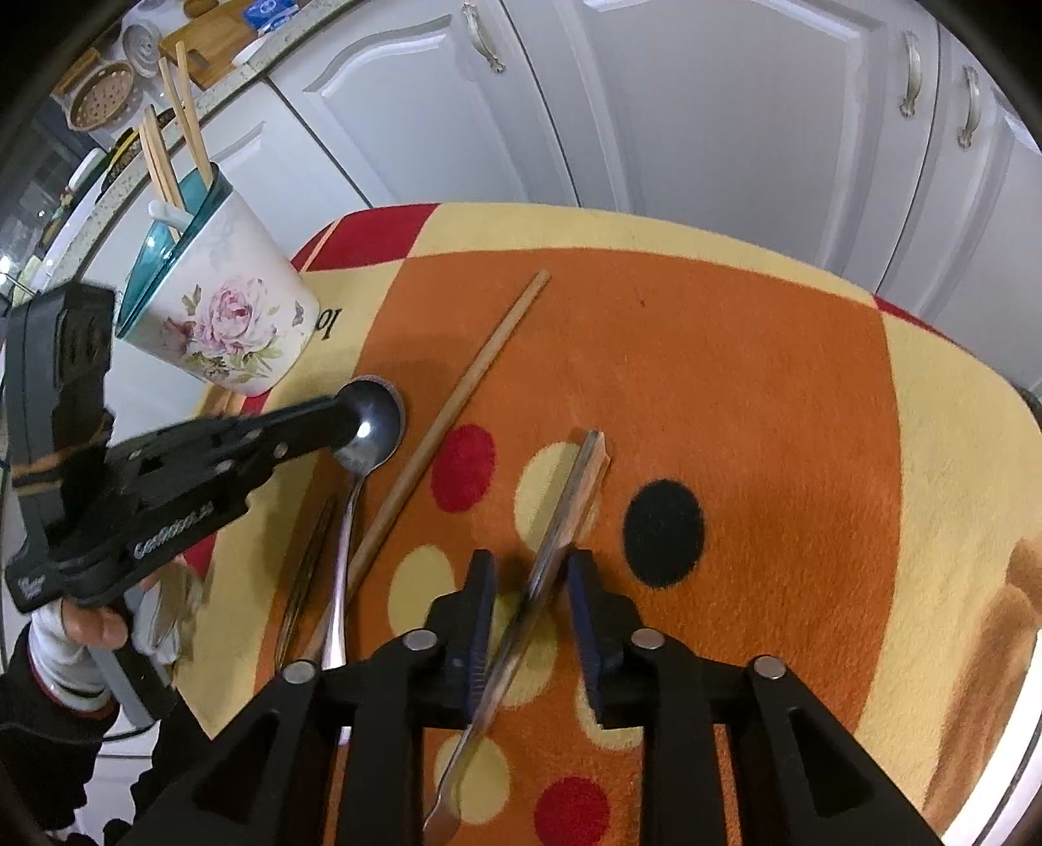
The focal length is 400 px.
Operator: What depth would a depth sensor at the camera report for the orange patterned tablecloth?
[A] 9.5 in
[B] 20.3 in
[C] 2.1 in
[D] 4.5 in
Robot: D
